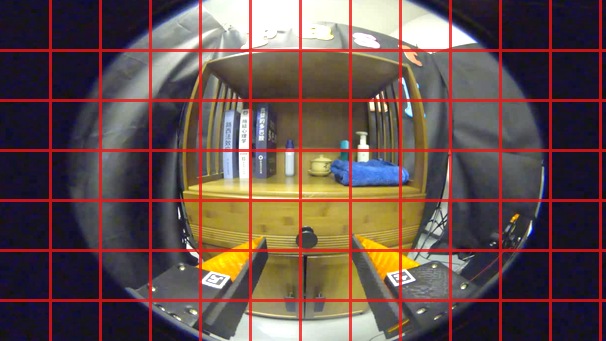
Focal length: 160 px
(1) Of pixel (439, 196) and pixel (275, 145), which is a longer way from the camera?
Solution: Pixel (439, 196) is the farther one.
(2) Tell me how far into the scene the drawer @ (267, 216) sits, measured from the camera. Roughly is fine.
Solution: Maybe 283 millimetres.
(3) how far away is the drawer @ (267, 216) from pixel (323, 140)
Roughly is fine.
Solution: The distance is about 448 millimetres.
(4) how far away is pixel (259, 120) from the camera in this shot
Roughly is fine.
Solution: Maybe 468 millimetres.
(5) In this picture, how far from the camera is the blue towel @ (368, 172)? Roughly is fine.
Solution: Around 338 millimetres.
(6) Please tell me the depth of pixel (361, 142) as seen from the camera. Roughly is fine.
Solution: The depth is 559 millimetres.
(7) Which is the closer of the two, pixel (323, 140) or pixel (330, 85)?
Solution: Looks like pixel (330, 85).
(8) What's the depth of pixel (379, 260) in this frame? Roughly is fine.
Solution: The depth is 88 millimetres.
